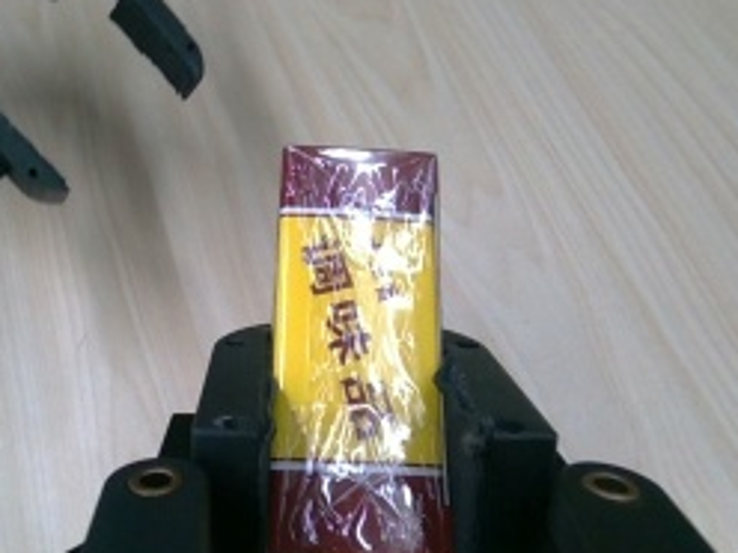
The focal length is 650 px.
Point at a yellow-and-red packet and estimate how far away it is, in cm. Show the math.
Pixel: (355, 450)
Edge pixels: (275, 353), (438, 353)
Size in pixels = 438 - 275 = 163 px
Physical size ≈ 2.3 cm
Distance from the camera = focal length · physical size / size in pixels = 650 · 2.3 / 163 = 9.2 cm
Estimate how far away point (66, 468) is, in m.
0.262
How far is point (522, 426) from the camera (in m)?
0.074
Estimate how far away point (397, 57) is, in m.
0.337
